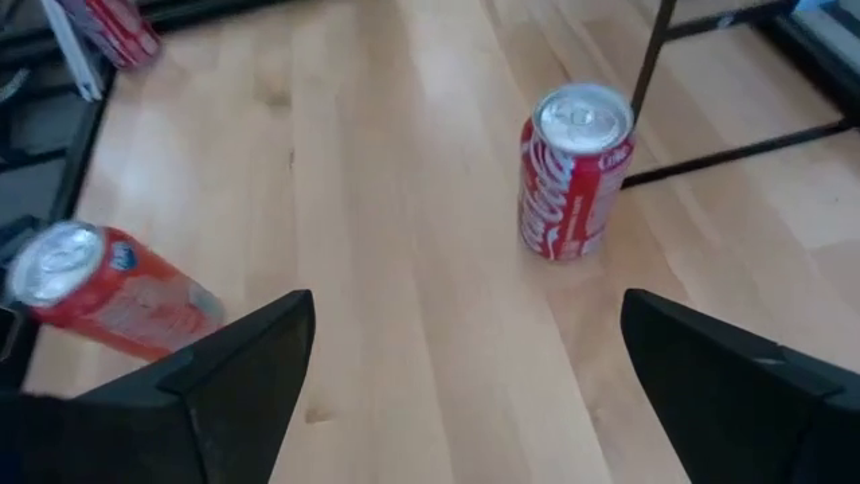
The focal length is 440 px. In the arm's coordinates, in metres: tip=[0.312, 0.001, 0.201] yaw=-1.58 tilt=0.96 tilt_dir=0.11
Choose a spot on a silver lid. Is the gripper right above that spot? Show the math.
Silver lid: at (583, 114)
Going straight down, the gripper lands at: (504, 450)
Error right in the picture: about 0.064 m
Error up in the picture: about 0.152 m
Picture right, in the arm's axes = (cos(yaw), sin(yaw)) = (cos(-1.58), sin(-1.58)) = (-0.009, -1.000)
Picture up, in the arm's axes = (-sin(yaw), cos(yaw)) = (1.000, -0.009)
Move = error right * picture right + error up * picture up = 0.064 * (-0.009, -1.000) + 0.152 * (1.000, -0.009) = (0.151, -0.065) m
New position = tip + move = (0.312, 0.001) + (0.151, -0.065) = (0.463, -0.064) m
Length of the move = sqrt(0.151^2 + (-0.065)^2) = 0.164 m
Lined up (within 0.02 m)? 0.164 >= 0.02, so no
